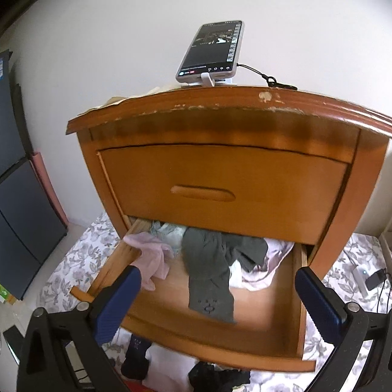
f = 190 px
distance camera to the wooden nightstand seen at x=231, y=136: 20.5 centimeters
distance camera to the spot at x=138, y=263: 36.0 centimeters
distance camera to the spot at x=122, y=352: 33.9 centimeters
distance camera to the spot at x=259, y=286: 29.2 centimeters
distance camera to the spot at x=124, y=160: 28.8 centimeters
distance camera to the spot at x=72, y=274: 56.9 centimeters
